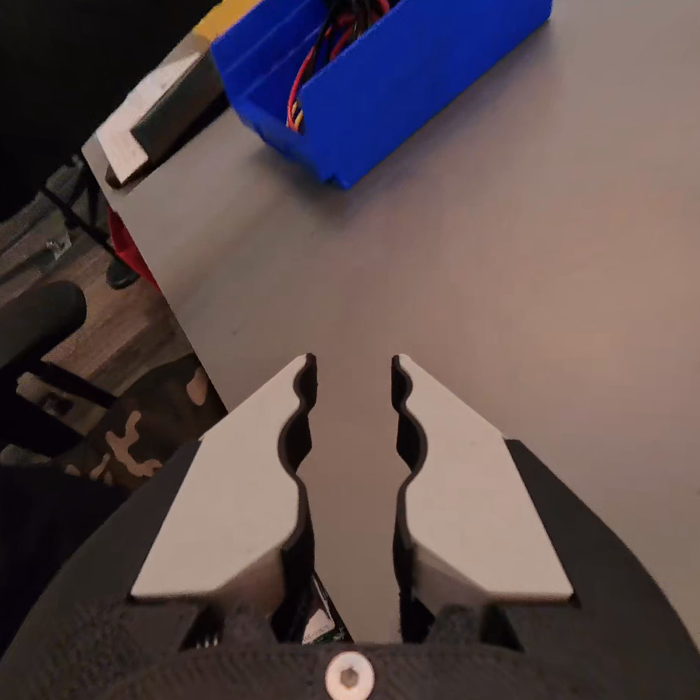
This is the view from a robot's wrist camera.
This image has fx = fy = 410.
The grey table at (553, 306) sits 27.4 centimeters from the camera.
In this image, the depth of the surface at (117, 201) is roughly 66.9 centimeters.
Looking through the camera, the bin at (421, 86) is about 40.2 centimeters away.
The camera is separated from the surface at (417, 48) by 37.7 centimeters.
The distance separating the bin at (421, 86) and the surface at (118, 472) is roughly 43.4 centimeters.
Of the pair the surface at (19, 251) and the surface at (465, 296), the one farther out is the surface at (19, 251).
